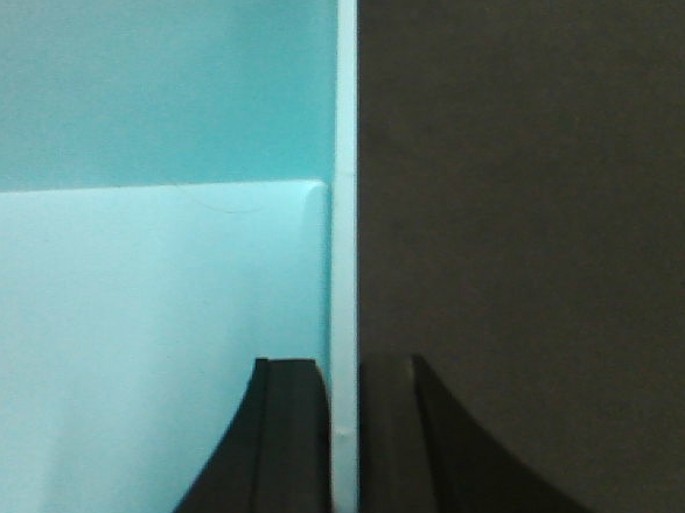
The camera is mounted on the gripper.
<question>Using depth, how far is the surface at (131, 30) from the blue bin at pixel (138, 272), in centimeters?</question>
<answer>About 8.8 cm apart.</answer>
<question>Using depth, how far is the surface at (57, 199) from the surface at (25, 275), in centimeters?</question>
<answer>About 3.6 cm apart.</answer>
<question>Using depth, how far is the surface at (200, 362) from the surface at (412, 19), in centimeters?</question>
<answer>About 65.1 cm apart.</answer>
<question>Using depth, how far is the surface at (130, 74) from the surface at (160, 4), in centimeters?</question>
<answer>About 3.5 cm apart.</answer>
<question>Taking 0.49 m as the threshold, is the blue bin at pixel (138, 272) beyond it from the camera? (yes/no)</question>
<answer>No</answer>
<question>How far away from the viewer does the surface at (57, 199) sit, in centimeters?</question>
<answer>23.7 cm or so.</answer>
